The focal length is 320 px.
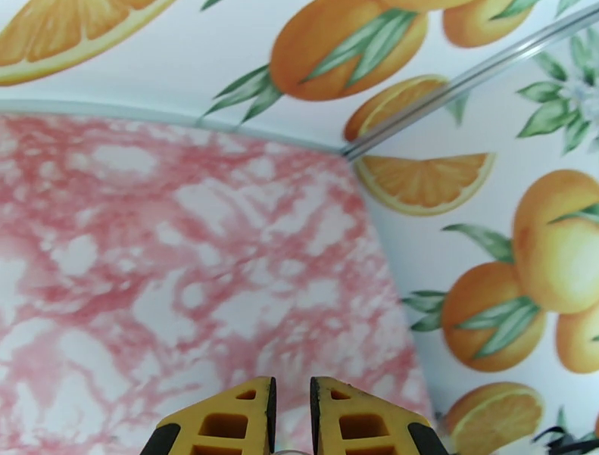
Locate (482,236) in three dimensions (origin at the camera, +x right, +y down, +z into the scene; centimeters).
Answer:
(39.8, 1.8, 61.0)

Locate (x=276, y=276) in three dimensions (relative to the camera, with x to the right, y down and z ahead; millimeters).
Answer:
(-31, 67, 435)

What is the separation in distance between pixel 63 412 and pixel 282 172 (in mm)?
471

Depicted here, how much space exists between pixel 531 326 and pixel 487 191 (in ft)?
1.051

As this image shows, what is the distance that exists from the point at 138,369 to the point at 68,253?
129mm

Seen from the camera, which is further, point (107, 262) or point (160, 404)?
point (107, 262)

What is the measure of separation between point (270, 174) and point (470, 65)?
493 millimetres

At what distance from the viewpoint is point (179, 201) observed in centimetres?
36.3

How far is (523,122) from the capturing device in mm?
521

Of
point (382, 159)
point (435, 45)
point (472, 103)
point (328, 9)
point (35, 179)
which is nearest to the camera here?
point (35, 179)

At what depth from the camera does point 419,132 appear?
2.252 ft

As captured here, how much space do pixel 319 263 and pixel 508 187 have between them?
0.440 meters

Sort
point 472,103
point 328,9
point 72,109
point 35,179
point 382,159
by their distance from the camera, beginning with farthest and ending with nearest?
1. point 382,159
2. point 472,103
3. point 328,9
4. point 72,109
5. point 35,179

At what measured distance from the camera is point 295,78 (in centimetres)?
45.7

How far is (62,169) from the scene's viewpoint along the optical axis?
259 millimetres

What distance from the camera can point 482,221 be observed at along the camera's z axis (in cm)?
60.9

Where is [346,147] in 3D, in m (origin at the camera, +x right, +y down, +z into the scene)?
(0.116, -0.197, 0.771)

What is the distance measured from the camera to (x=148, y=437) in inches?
8.82

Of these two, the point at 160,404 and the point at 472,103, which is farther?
the point at 472,103

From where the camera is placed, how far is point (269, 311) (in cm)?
40.2

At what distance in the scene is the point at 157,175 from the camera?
0.352 metres

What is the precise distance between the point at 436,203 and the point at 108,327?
0.665 meters

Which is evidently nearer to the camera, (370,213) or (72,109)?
(72,109)
